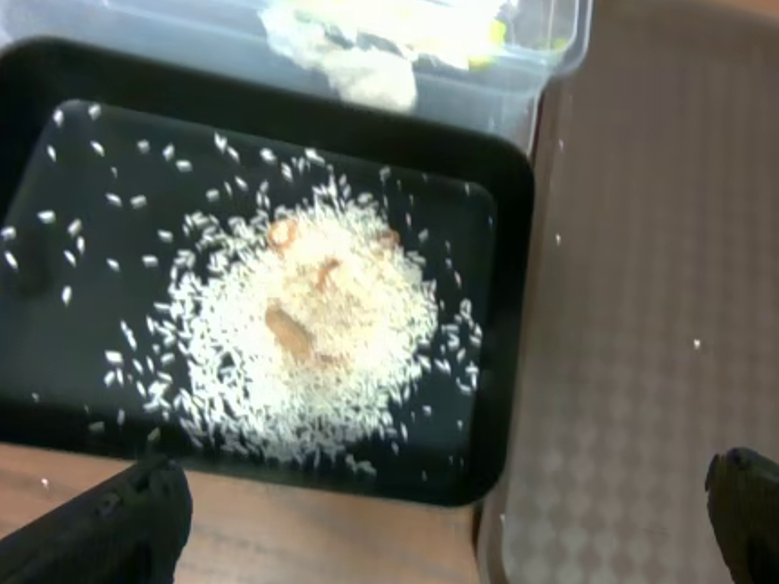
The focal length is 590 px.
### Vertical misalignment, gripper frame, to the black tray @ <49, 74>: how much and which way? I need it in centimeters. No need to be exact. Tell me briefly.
3cm up relative to the gripper axis.

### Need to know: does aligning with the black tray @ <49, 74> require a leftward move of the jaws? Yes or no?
yes

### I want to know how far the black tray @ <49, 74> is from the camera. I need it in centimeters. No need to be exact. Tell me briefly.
Roughly 30cm from the viewpoint.

